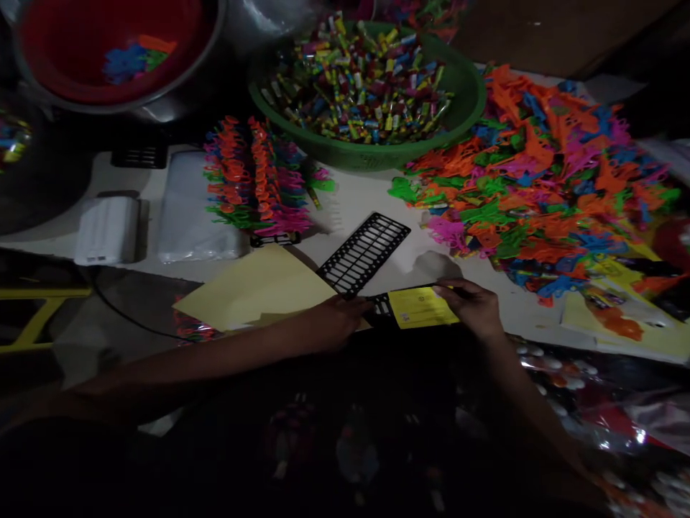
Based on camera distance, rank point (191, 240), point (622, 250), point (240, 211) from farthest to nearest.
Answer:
point (622, 250)
point (191, 240)
point (240, 211)

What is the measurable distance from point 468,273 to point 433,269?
0.06 metres

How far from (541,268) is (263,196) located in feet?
1.53

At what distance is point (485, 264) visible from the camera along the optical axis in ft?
1.33

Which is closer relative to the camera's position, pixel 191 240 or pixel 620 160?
pixel 191 240

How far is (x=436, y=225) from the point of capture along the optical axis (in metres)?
0.41

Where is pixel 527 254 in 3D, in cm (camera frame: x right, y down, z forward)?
(29.1, -0.9, 36.1)

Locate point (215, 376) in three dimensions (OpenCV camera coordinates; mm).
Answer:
(-122, 147, 214)

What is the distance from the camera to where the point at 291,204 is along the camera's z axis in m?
0.32

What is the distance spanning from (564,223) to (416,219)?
0.857ft

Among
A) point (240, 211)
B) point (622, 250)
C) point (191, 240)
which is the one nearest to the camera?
point (240, 211)

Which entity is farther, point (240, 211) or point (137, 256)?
point (137, 256)

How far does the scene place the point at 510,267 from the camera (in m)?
0.39

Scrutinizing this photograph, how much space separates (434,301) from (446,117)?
436mm

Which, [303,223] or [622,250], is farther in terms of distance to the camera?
[622,250]

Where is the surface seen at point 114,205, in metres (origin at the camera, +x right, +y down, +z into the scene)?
(-0.370, -0.114, 0.367)

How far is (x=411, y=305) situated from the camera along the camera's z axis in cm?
36.0

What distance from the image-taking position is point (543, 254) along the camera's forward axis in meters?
0.36

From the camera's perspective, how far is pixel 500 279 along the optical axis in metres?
0.40

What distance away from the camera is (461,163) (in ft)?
1.41

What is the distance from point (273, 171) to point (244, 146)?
0.09 metres

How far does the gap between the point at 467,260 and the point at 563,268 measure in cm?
14.9

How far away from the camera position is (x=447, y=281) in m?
0.34
